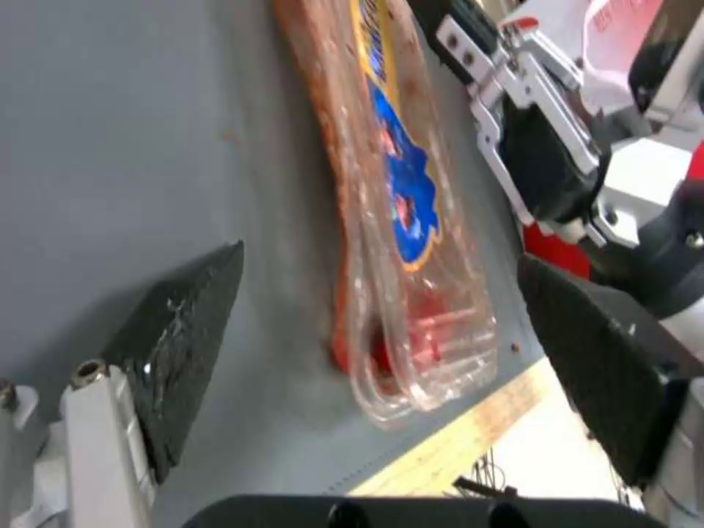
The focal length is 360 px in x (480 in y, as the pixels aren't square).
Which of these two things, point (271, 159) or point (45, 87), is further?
point (271, 159)

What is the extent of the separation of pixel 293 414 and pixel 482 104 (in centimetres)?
14.2

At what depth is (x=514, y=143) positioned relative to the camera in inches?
6.89

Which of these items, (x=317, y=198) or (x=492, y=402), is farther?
(x=492, y=402)

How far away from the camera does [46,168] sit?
0.315 ft

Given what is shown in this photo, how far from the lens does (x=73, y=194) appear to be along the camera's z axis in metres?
0.099

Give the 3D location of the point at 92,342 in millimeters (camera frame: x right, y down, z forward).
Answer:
(-68, 15, 92)

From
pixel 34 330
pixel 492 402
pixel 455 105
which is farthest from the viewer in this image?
pixel 455 105

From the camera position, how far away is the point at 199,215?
125mm

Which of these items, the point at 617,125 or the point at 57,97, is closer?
the point at 57,97

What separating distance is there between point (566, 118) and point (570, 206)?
0.104 ft

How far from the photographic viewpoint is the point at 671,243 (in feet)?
0.552

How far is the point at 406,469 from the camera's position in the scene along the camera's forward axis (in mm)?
161

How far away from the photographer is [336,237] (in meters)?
0.171

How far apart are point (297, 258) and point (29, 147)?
8.8cm

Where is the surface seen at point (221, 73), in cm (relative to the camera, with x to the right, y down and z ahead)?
(-5.4, -6.1, 15.0)

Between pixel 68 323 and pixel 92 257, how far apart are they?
1.5 centimetres

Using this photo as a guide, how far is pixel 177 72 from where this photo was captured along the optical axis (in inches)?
5.31

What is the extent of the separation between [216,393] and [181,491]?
23 millimetres

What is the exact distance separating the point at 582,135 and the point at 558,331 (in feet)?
0.296

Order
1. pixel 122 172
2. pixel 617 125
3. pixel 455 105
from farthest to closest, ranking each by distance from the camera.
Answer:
pixel 455 105
pixel 617 125
pixel 122 172

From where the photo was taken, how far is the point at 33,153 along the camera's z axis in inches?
3.73

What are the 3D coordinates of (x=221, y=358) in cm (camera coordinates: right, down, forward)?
(-4.2, 2.3, 11.6)
